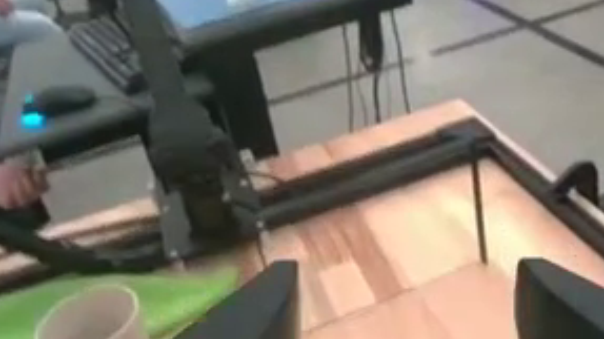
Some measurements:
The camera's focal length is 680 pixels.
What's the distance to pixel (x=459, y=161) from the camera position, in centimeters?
Looks like 87.9 centimeters.
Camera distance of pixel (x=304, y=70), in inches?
Pixel (x=304, y=70) sits about 134.0 inches away.
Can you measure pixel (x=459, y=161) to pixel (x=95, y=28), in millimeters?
roughly 926 millimeters
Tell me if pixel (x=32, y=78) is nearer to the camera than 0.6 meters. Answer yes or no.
No.
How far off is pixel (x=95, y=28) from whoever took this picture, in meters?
Approximately 1.480 meters.
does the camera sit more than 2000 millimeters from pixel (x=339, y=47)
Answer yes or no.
Yes.
